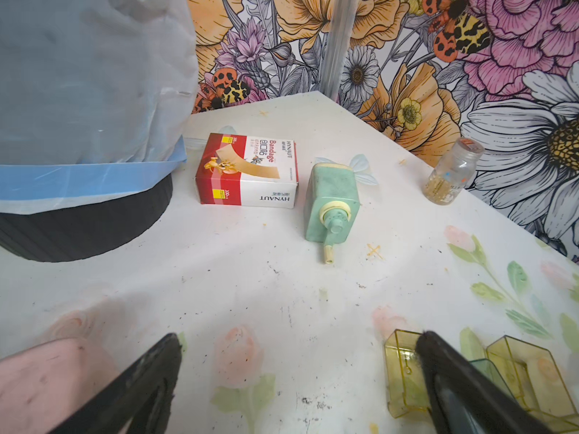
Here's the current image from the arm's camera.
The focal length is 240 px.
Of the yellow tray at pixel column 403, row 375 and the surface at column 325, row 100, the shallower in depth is the yellow tray at pixel column 403, row 375.
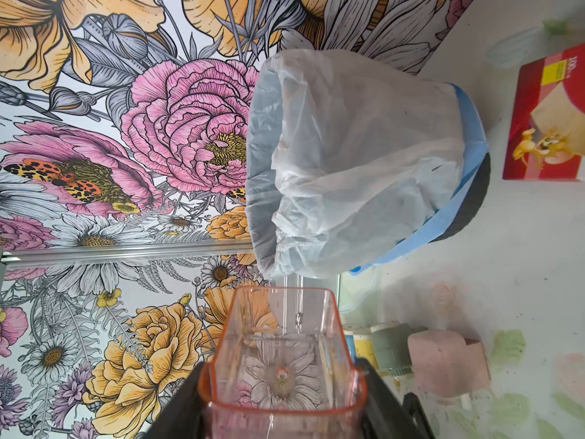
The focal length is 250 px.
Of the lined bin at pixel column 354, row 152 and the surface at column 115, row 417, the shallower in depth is the lined bin at pixel column 354, row 152.
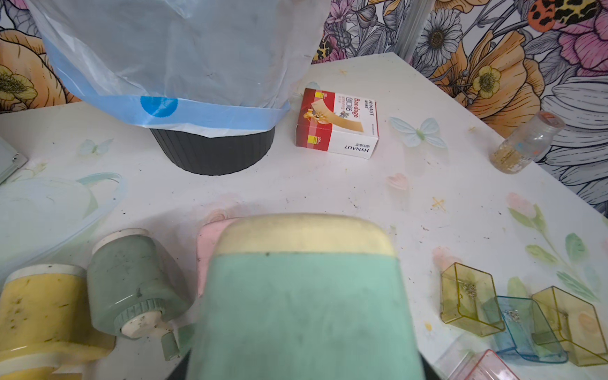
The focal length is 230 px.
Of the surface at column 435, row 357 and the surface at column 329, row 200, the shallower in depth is the surface at column 435, row 357.
